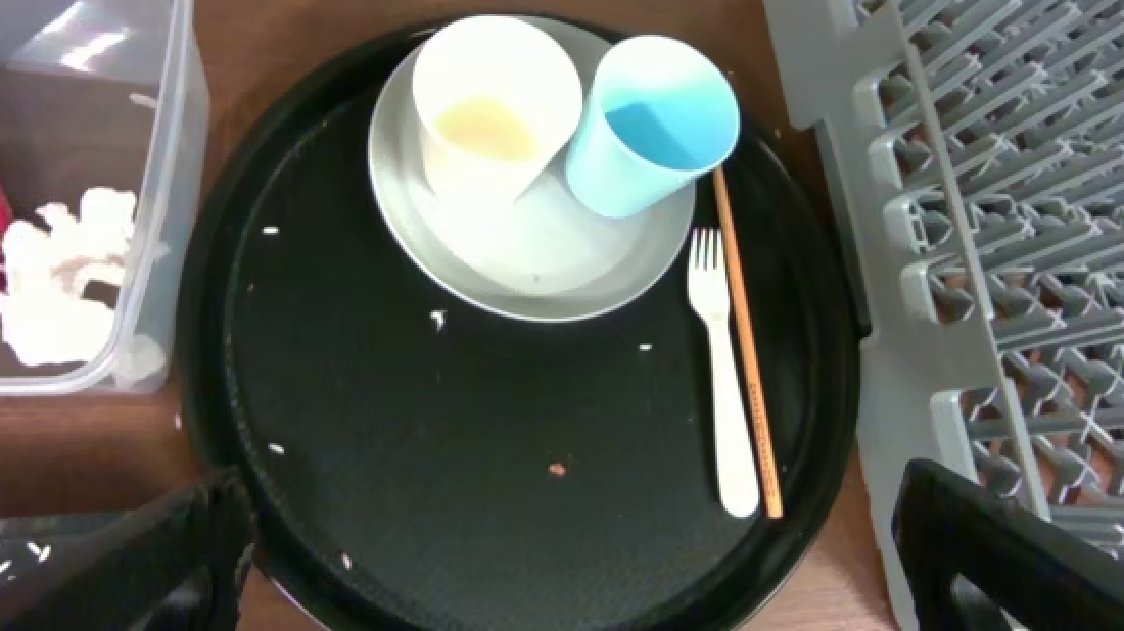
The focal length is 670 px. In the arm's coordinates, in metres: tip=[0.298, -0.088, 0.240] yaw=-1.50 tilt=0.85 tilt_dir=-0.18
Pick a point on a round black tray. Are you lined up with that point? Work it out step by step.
Round black tray: at (436, 448)
Spot straight below the gripper: (431, 507)
Error right in the picture ≈ -0.001 m
Error up in the picture ≈ 0.028 m
Picture right, in the arm's axes = (cos(yaw), sin(yaw)) = (cos(-1.50), sin(-1.50)) = (0.071, -0.997)
Picture up, in the arm's axes = (-sin(yaw), cos(yaw)) = (0.997, 0.071)
Move = error right × picture right + error up × picture up = -0.001 × (0.071, -0.997) + 0.028 × (0.997, 0.071) = (0.028, 0.003) m
New position = tip + move = (0.298, -0.088) + (0.028, 0.003) = (0.326, -0.085) m
Length of the move = √(0.028² + 0.003²) = 0.028 m
Lined up (within 0.02 m)? 0.028 ≥ 0.02, so no
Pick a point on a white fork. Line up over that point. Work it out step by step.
White fork: at (728, 386)
Spot straight below the gripper: (431, 507)
Error right in the picture ≈ 0.158 m
Error up in the picture ≈ 0.067 m
Picture right, in the arm's axes = (cos(yaw), sin(yaw)) = (cos(-1.50), sin(-1.50)) = (0.071, -0.997)
Picture up, in the arm's axes = (-sin(yaw), cos(yaw)) = (0.997, 0.071)
Move = error right × picture right + error up × picture up = 0.158 × (0.071, -0.997) + 0.067 × (0.997, 0.071) = (0.078, -0.153) m
New position = tip + move = (0.298, -0.088) + (0.078, -0.153) = (0.376, -0.241) m
Length of the move = √(0.078² + (-0.153)²) = 0.172 m
Already lined up (within 0.02 m)? 0.172 ≥ 0.02, so no
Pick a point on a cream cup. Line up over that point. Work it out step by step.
Cream cup: at (491, 101)
Spot straight below the gripper: (431, 507)
Error right in the picture ≈ 0.009 m
Error up in the picture ≈ 0.203 m
Picture right, in the arm's axes = (cos(yaw), sin(yaw)) = (cos(-1.50), sin(-1.50)) = (0.071, -0.997)
Picture up, in the arm's axes = (-sin(yaw), cos(yaw)) = (0.997, 0.071)
Move = error right × picture right + error up × picture up = 0.009 × (0.071, -0.997) + 0.203 × (0.997, 0.071) = (0.203, 0.005) m
New position = tip + move = (0.298, -0.088) + (0.203, 0.005) = (0.501, -0.083) m
Length of the move = √(0.203² + 0.005²) = 0.203 m
Already lined up (within 0.02 m)? 0.203 ≥ 0.02, so no
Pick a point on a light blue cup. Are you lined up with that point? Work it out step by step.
Light blue cup: at (644, 127)
Spot straight below the gripper: (431, 507)
Error right in the picture ≈ 0.096 m
Error up in the picture ≈ 0.202 m
Picture right, in the arm's axes = (cos(yaw), sin(yaw)) = (cos(-1.50), sin(-1.50)) = (0.071, -0.997)
Picture up, in the arm's axes = (-sin(yaw), cos(yaw)) = (0.997, 0.071)
Move = error right × picture right + error up × picture up = 0.096 × (0.071, -0.997) + 0.202 × (0.997, 0.071) = (0.208, -0.081) m
New position = tip + move = (0.298, -0.088) + (0.208, -0.081) = (0.506, -0.169) m
Length of the move = √(0.208² + (-0.081)²) = 0.223 m
Lined up (within 0.02 m)? 0.223 ≥ 0.02, so no
